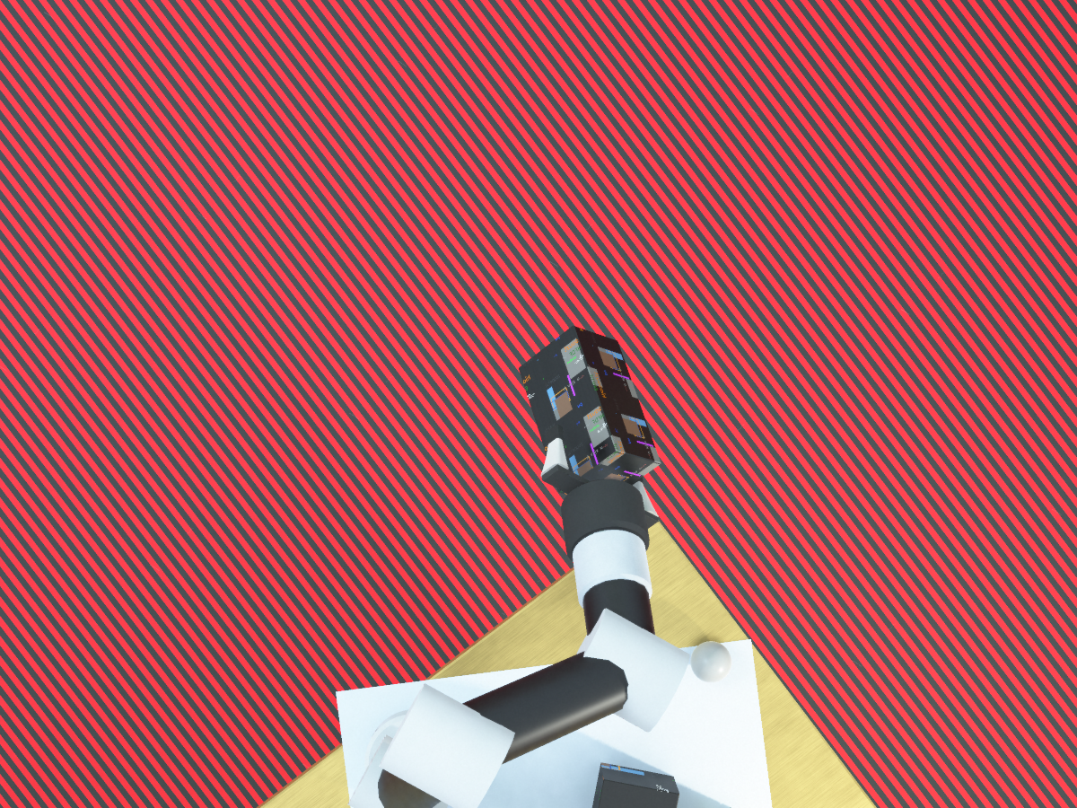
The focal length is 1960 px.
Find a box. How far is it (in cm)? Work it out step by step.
Pixel: (591, 407)
Endpoints: (560, 336), (610, 479)
Size in the image = √((610 - 560)² + (479 - 336)²) = 151 px
Actual size ≈ 13.8 cm
Distance from the camera = focal length · actual size / size in the image = 1960 · 13.8 / 151 = 179.1 cm
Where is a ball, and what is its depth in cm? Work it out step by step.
Pixel: (711, 662)
Endpoints: (710, 641), (710, 682)
Size in the image = 682 - 641 = 41 px
Actual size ≈ 3.9 cm
Distance from the camera = focal length · actual size / size in the image = 1960 · 3.9 / 41 = 186.4 cm
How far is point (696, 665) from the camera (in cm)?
187.0
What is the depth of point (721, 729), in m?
1.904
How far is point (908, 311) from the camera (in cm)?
265.0
